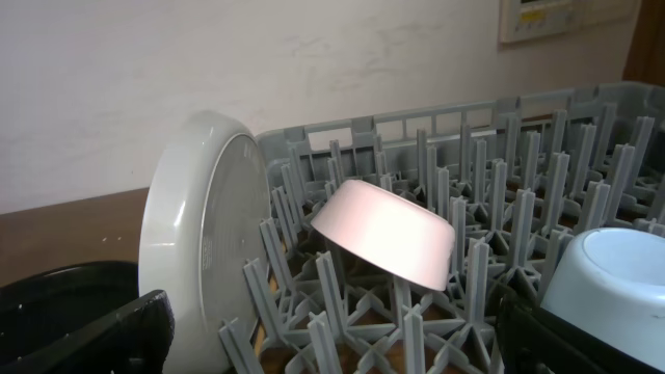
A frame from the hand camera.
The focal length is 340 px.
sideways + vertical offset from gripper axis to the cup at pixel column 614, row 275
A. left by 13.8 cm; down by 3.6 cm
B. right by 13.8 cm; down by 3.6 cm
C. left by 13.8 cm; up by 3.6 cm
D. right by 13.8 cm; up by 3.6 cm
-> B.
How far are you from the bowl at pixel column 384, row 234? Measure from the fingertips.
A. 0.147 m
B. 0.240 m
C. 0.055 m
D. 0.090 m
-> A.
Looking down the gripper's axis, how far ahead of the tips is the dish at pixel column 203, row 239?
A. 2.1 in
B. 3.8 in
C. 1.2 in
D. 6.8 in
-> B.
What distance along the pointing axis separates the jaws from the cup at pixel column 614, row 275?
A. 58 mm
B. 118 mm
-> A.
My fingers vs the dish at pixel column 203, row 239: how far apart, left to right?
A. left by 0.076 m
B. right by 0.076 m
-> A.
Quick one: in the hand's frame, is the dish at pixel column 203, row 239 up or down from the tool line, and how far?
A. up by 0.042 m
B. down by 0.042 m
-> B.
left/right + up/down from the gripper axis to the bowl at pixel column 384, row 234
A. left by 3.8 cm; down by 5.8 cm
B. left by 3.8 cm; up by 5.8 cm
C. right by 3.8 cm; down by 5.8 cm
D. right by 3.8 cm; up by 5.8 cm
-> C.
